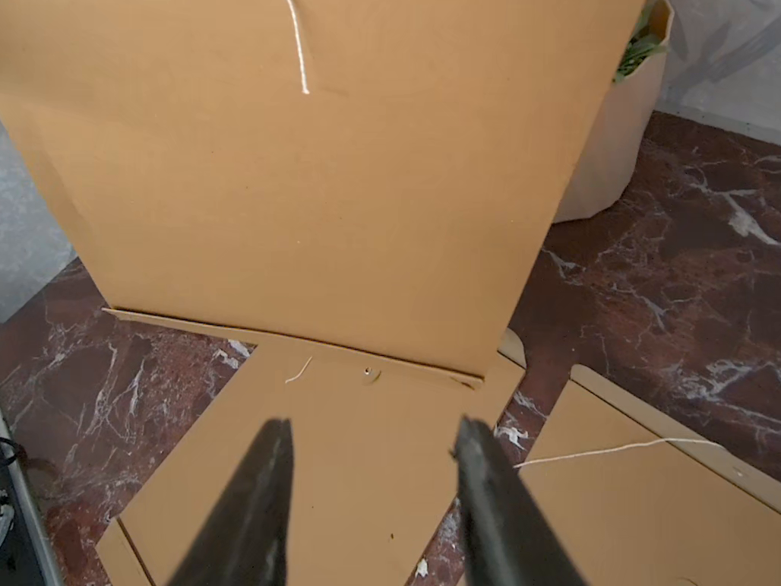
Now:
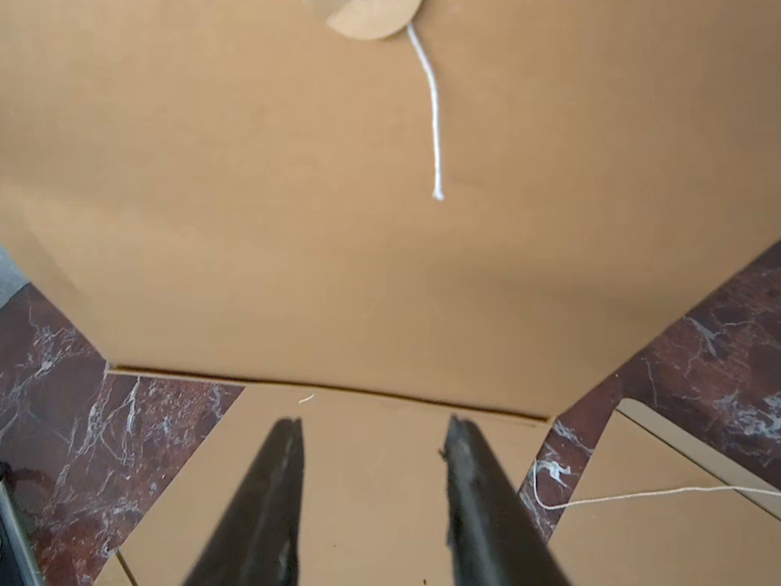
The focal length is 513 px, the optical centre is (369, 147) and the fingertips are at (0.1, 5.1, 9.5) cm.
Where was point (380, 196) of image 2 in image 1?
[282, 109]
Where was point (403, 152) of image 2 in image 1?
[287, 67]
